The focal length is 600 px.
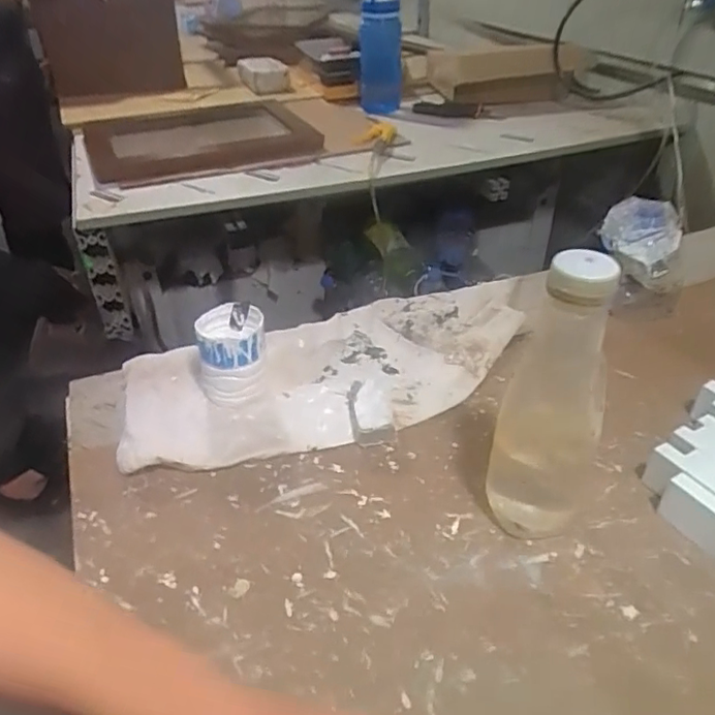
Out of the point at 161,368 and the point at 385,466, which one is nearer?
the point at 385,466

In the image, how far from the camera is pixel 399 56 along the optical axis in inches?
80.97

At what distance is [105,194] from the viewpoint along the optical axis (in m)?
1.228

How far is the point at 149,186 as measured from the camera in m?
1.295

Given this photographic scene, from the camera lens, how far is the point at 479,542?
47.1 centimetres

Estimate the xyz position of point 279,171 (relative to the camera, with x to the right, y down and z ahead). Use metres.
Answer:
(-0.173, -0.413, 1.324)

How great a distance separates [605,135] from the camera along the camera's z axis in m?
1.365

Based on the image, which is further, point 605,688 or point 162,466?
point 162,466

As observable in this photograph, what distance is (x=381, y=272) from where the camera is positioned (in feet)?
5.038

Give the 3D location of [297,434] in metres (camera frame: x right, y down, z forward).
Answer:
(-0.057, 0.073, 0.567)

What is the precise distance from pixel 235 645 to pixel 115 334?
1011mm

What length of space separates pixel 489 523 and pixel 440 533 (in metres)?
0.042

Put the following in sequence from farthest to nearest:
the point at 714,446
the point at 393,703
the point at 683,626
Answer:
the point at 714,446 > the point at 683,626 > the point at 393,703

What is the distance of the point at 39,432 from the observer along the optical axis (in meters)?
1.551

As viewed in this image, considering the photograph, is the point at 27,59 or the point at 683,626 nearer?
the point at 683,626

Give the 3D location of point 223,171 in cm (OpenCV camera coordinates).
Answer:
(-28.4, -39.6, 126.9)

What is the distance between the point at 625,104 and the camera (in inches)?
55.36

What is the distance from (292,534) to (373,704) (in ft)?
0.467

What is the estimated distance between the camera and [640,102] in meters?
1.369

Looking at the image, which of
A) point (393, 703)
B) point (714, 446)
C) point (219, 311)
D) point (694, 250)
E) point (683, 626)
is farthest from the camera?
point (694, 250)

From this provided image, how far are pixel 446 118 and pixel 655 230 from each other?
1.091m

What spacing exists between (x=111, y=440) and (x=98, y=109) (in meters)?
1.833

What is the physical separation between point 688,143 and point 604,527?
1094mm
